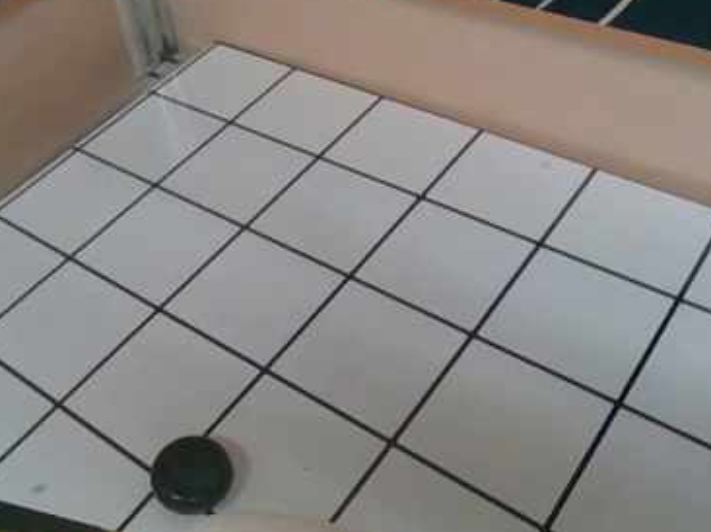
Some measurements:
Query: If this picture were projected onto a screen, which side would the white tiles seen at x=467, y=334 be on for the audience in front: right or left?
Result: Right.
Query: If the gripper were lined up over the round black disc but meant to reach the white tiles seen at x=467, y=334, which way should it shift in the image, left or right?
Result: Right.
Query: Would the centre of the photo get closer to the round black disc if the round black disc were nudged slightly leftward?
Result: No.
